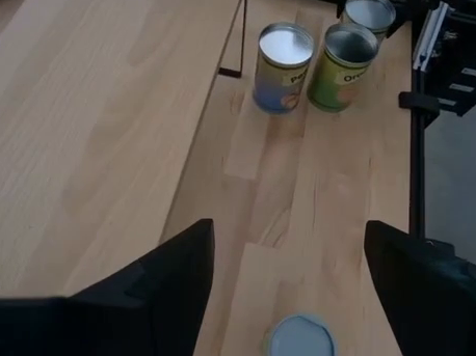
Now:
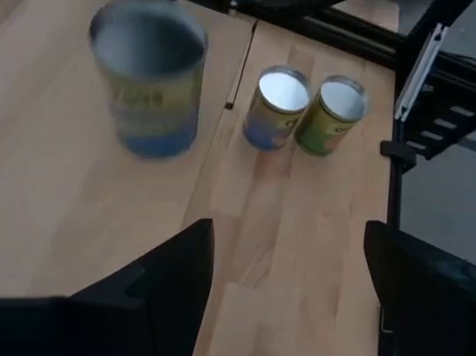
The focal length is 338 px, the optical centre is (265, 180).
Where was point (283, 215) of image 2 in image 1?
[299, 175]
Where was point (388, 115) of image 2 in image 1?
[406, 67]
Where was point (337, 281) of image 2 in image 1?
[359, 237]
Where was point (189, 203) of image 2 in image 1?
[188, 153]
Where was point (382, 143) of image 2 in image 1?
[401, 95]
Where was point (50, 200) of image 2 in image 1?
[58, 158]
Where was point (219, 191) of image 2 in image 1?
[233, 156]
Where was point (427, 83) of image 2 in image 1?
[449, 29]
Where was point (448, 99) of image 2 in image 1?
[475, 44]
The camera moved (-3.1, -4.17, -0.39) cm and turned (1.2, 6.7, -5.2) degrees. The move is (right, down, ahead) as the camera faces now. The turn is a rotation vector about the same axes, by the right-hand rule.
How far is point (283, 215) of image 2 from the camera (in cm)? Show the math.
In image 1: (299, 175)
Lens distortion: small
Without the rotation = (299, 175) rotated by (-1.2, -6.7, 5.2) degrees = (259, 183)
Parallax in y = 183 − 215 = -32 px
Pixels from centre = 183 − 180 = 3 px
Depth = (focal length × move down − pixels from centre × move ahead) / parallax = (338 × (-4.17) − 3 × (-0.39)) / (-32) = (-1409.46 − (-1.17)) / (-32) = -1408.29 / (-32) = 44.0 cm
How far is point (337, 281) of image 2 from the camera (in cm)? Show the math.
In image 1: (359, 237)
Lens distortion: small
Without the rotation = (359, 237) rotated by (-1.2, -6.7, 5.2) degrees = (312, 249)
Parallax in y = 249 − 281 = -32 px
Pixels from centre = 249 − 180 = 69 px
Depth = (focal length × move down − pixels from centre × move ahead) / parallax = (338 × (-4.17) − 69 × (-0.39)) / (-32) = (-1409.46 − (-26.91)) / (-32) = -1382.55 / (-32) = 43.2 cm
